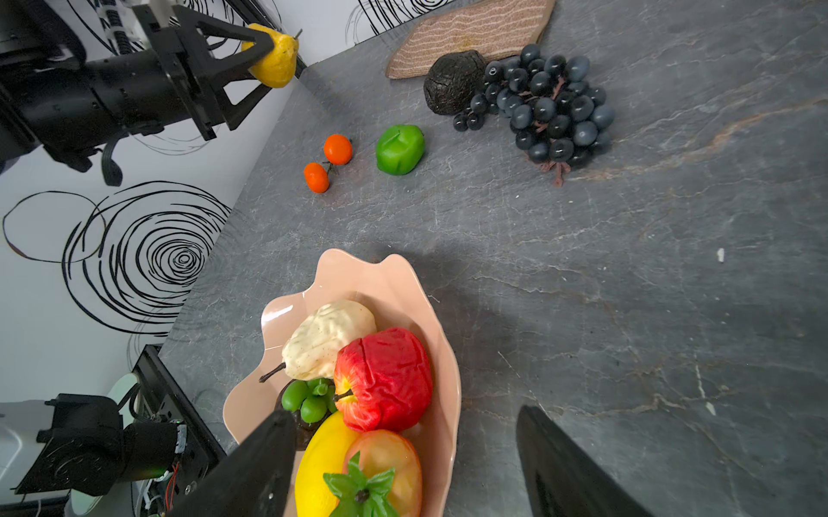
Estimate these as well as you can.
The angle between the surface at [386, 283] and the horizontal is 49°.
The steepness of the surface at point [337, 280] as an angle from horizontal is 48°.
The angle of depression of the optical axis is 51°.
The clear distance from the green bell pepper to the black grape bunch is 0.037 meters.
